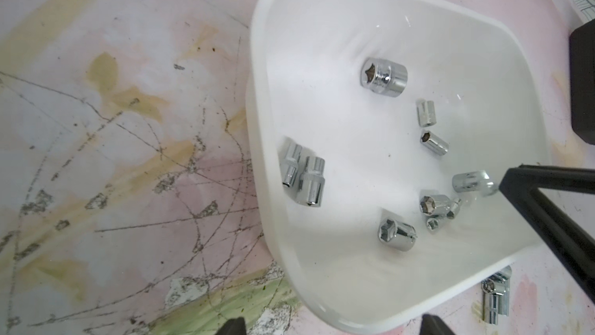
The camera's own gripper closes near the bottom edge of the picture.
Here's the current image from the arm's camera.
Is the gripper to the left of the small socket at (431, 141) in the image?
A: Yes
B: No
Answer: A: Yes
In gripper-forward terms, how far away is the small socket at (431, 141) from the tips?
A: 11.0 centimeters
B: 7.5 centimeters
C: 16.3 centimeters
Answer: C: 16.3 centimeters
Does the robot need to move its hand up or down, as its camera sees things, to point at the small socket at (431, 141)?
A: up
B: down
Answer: A: up
